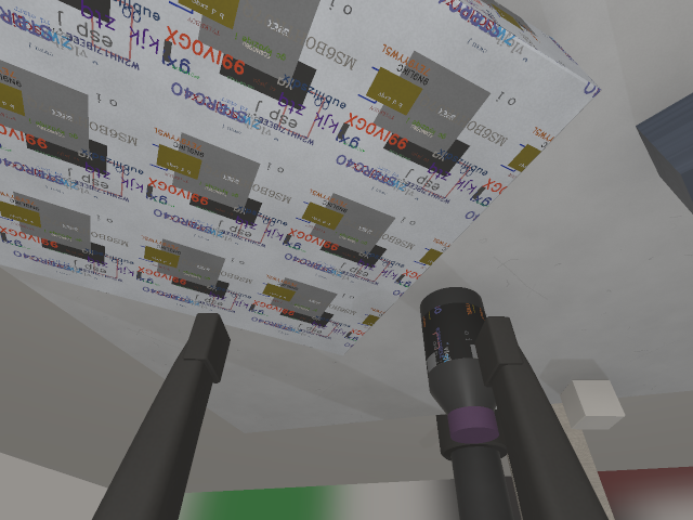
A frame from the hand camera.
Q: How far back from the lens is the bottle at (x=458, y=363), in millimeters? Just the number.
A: 257
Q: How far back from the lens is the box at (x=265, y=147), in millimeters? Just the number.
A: 156
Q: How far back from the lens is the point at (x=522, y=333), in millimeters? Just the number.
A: 343
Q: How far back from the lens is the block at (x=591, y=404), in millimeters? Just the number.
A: 385
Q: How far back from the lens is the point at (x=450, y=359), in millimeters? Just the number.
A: 261
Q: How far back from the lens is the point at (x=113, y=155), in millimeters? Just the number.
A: 161
